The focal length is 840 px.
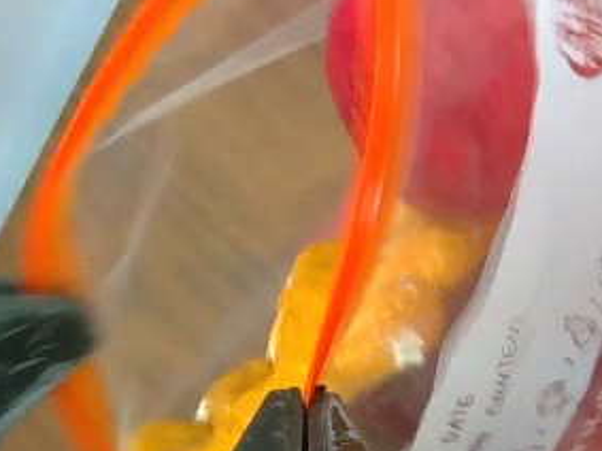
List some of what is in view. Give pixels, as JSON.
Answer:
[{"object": "zipper", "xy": [375, 98]}]

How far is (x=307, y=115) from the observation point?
0.45 meters

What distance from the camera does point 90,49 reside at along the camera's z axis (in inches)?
21.44

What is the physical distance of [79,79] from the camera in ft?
1.79

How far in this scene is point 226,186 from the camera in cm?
47.7

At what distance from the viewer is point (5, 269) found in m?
0.57

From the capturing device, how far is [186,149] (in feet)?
1.61
